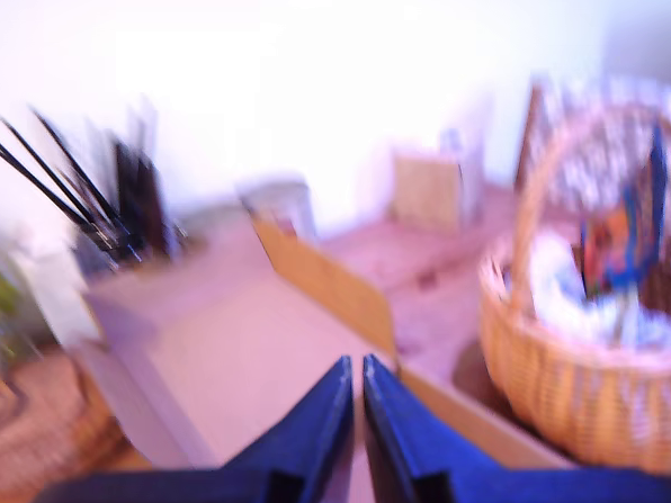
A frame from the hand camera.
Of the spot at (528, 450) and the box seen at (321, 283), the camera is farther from the box seen at (321, 283).
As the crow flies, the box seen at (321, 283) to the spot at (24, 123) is 36 cm.
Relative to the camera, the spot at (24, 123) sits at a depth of 56 cm.
